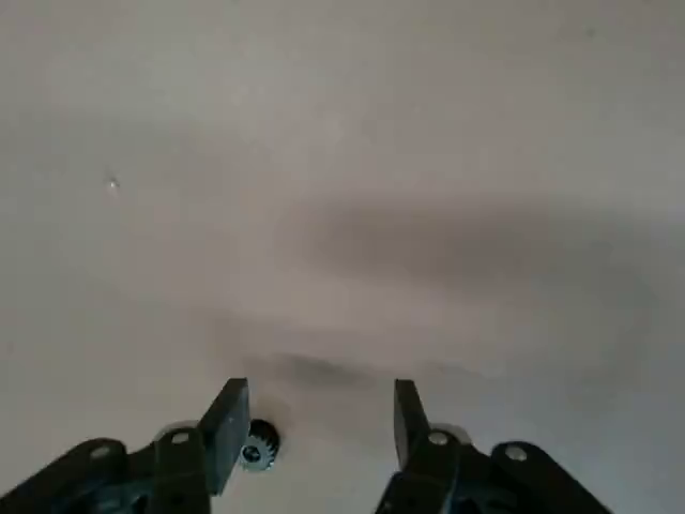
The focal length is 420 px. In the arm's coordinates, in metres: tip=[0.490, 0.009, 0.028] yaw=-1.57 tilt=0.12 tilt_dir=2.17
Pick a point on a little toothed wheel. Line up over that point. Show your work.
Little toothed wheel: pixel (258, 448)
Spot straight below the gripper: (335, 359)
Gap right in the image: about -0.035 m
Gap up in the image: about -0.042 m
Image right, in the arm's axes = (cos(yaw), sin(yaw)) = (cos(-1.57), sin(-1.57)) = (0.001, -1.000)
Image up, in the arm's axes = (-sin(yaw), cos(yaw)) = (1.000, 0.001)
Move = gap right * image right + gap up * image up = -0.035 * (0.001, -1.000) + (-0.042) * (1.000, 0.001) = (-0.042, 0.035) m
Goal = tip + move = (0.490, 0.009) + (-0.042, 0.035) = (0.448, 0.044) m
Distance to move = sqrt((-0.042)^2 + 0.035^2) = 0.055 m
Already lined up (within 0.02 m)? 0.055 >= 0.02, so no
